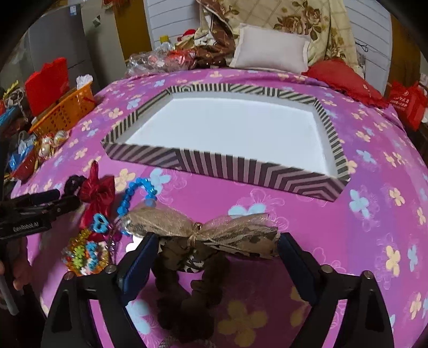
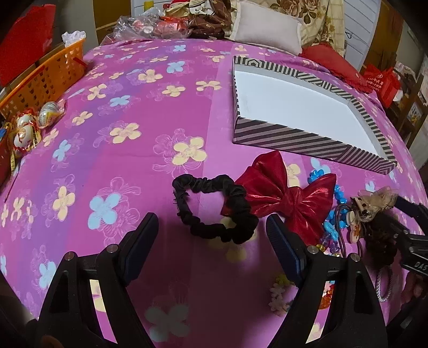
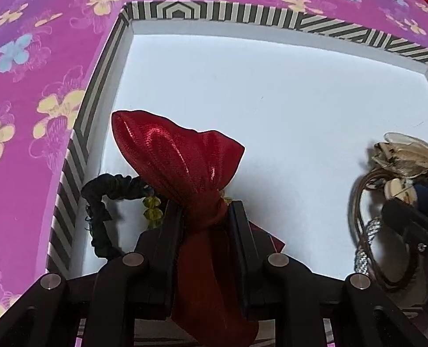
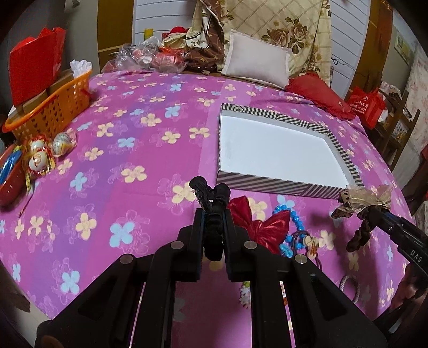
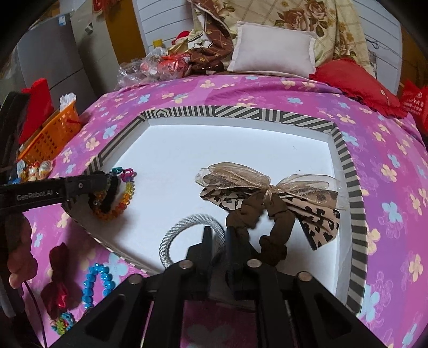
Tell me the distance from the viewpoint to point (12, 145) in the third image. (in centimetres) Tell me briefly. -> The camera is 15.9cm from point (12, 145) in the third image.
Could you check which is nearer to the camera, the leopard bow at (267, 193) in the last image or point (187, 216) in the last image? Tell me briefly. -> the leopard bow at (267, 193) in the last image
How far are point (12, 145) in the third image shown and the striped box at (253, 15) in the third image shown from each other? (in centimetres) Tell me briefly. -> Roughly 21.5cm in a straight line.
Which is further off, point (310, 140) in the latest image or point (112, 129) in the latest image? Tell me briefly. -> I'd go with point (112, 129) in the latest image.
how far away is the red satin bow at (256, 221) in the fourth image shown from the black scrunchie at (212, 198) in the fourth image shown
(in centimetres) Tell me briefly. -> roughly 9.3cm
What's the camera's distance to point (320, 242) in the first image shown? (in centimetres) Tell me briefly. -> Somewhere near 12.7cm.
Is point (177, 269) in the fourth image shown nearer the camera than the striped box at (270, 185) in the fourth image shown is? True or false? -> True
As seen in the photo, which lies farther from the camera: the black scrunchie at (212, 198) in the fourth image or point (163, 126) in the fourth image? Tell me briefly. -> Point (163, 126) in the fourth image.
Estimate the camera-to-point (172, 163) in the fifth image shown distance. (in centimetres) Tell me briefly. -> Roughly 21.3cm from the viewpoint.
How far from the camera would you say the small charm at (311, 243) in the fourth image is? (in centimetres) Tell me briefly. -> Roughly 18.8cm.
